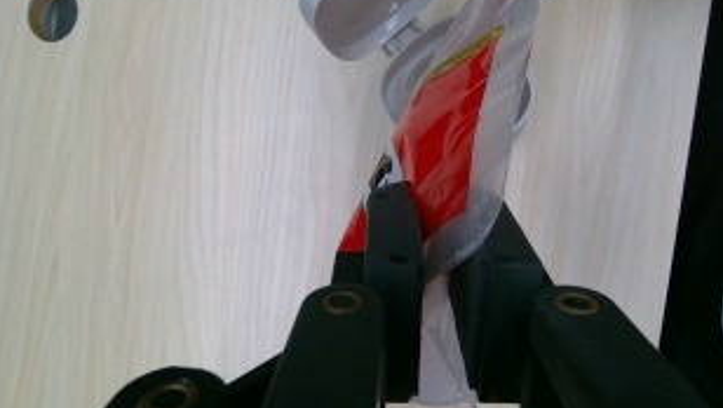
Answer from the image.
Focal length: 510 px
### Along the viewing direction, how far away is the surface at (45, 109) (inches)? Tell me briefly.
Depth: 17.9 inches.

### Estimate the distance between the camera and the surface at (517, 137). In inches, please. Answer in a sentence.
It's about 14.2 inches away.

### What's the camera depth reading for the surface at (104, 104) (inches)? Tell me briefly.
About 17.4 inches from the camera.

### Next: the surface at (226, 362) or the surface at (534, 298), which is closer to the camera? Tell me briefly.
Looks like the surface at (534, 298).

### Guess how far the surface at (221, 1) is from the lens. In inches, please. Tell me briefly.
16.5 inches or so.

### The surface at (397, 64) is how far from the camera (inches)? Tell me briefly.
Depth: 11.3 inches.

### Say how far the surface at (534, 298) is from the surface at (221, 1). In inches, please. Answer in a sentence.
They're about 16.0 inches apart.

